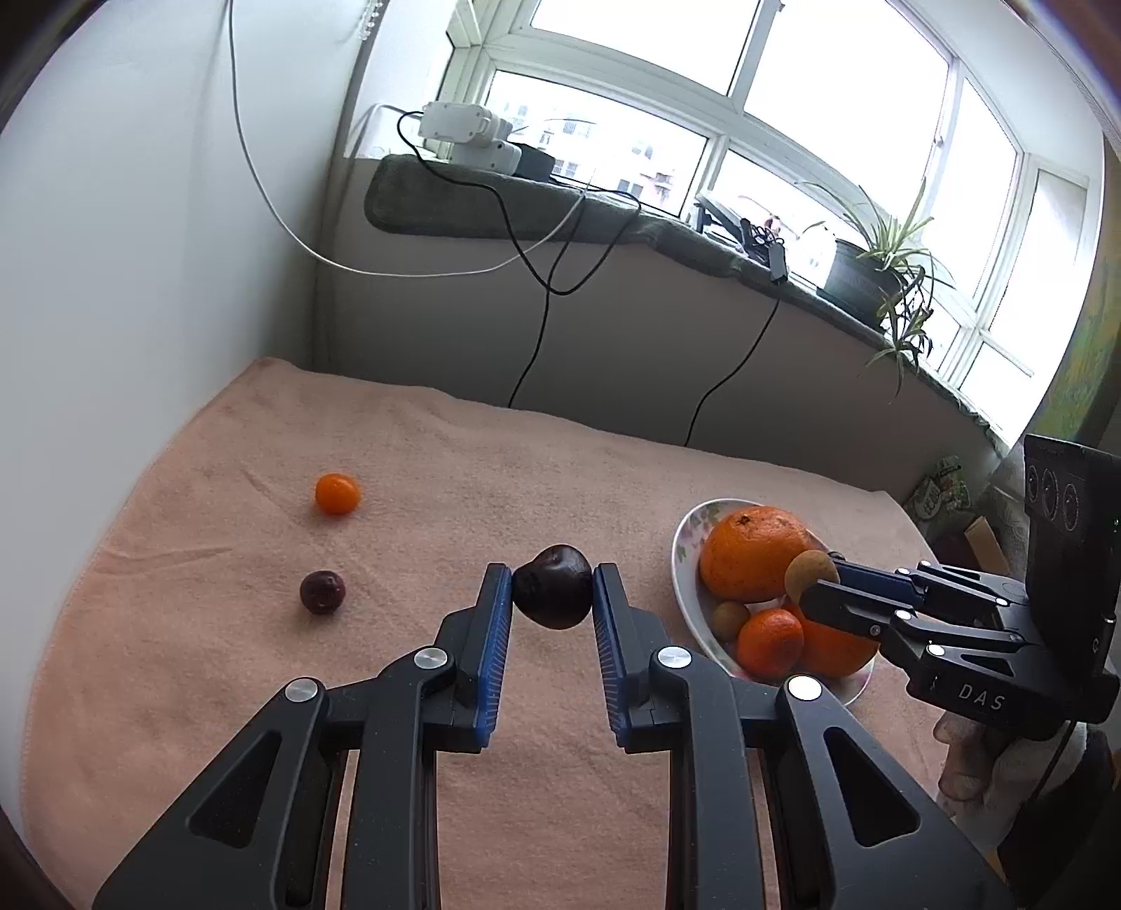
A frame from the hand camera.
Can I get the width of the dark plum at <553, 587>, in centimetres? 2.4 centimetres
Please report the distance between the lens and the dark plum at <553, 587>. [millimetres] 117 millimetres
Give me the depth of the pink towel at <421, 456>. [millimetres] 299 millimetres
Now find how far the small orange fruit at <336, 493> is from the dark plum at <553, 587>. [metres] 0.173 metres
